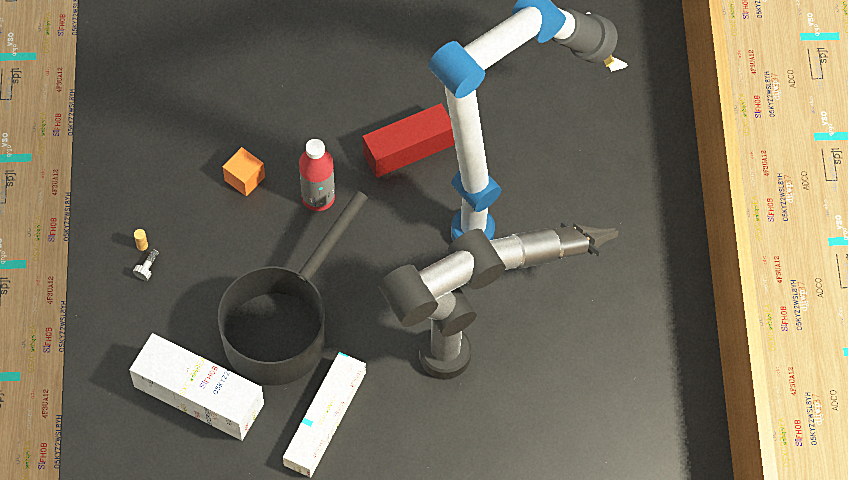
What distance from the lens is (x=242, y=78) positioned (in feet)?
12.037

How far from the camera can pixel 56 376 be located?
4.374m

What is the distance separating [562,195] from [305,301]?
18.67 inches

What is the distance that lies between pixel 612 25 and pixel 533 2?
192mm

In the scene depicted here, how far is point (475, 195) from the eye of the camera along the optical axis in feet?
11.016

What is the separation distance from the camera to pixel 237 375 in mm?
3343

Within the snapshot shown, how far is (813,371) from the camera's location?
4404mm

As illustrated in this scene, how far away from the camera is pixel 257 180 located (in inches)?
140.33

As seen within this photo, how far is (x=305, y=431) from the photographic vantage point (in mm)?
3339

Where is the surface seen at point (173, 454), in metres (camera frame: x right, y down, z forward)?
(-0.397, 0.340, 3.361)

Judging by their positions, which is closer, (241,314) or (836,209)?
(241,314)

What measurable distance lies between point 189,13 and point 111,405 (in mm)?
745

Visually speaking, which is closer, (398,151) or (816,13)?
(398,151)

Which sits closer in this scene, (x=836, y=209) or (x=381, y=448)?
(x=381, y=448)

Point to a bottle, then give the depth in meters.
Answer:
(317, 176), 3.448 meters

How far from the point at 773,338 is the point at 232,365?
145.1cm

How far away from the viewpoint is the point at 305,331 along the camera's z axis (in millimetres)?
3454

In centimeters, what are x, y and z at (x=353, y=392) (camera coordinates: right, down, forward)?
(-11.3, 24.4, 339.5)
